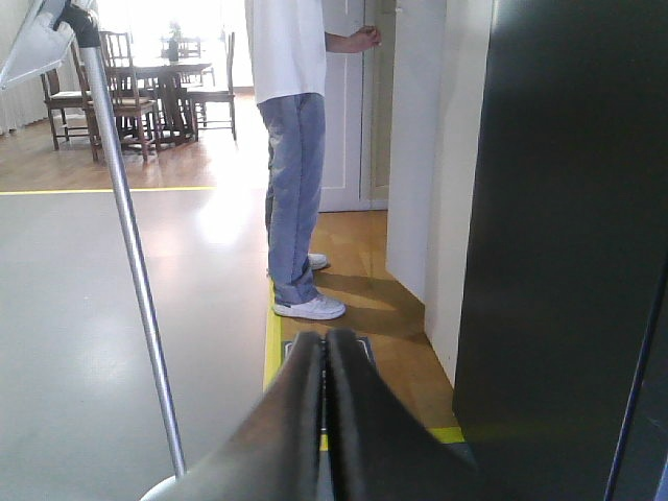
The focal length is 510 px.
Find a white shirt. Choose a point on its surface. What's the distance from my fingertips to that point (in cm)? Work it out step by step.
Where the fingertips would meet: pixel (323, 356), depth ≈ 12.0 cm
White shirt: pixel (286, 28), depth ≈ 164.1 cm
Ahead = object depth − fingertip depth = 164.1 − 12.0 = 152.1 cm
Right of the fingertips ≈ -11.5 cm
Down from the fingertips ≈ -66.1 cm
Straight-line distance = √(ahead² + right² + down²) = √(152.1² + (-11.5)² + (-66.1)²) = 166.2 cm
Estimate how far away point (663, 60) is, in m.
0.602
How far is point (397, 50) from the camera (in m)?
1.875
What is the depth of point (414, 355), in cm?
173.0
